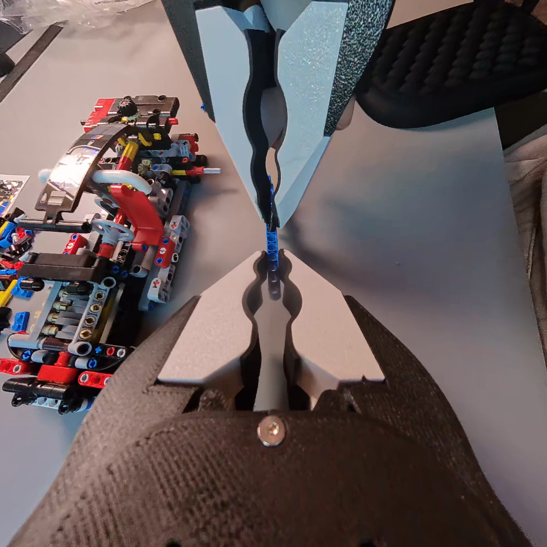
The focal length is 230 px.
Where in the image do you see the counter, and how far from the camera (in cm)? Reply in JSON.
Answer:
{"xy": [399, 236], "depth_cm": 17.4}

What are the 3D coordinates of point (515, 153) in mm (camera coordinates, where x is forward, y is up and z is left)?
(208, 109, -219)

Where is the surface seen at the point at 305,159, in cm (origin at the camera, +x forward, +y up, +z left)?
(11.5, 5.7, -1.6)

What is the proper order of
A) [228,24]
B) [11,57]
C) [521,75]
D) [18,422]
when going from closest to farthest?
[228,24] < [18,422] < [521,75] < [11,57]

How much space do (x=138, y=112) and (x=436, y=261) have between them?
0.834ft

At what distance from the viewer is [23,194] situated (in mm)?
239

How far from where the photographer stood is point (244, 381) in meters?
0.074

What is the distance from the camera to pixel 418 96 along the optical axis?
7.70 inches

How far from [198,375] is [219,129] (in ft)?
0.401

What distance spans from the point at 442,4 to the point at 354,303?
40.9 centimetres

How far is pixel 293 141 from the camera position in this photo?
0.112m

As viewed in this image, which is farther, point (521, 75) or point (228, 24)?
point (521, 75)

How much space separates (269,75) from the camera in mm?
116

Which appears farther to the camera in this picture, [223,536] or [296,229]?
[296,229]

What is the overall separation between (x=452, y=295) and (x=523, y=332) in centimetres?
4.2

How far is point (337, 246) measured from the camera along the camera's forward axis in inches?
6.97

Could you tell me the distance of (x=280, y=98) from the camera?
14.6 cm

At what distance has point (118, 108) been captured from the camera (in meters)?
0.175
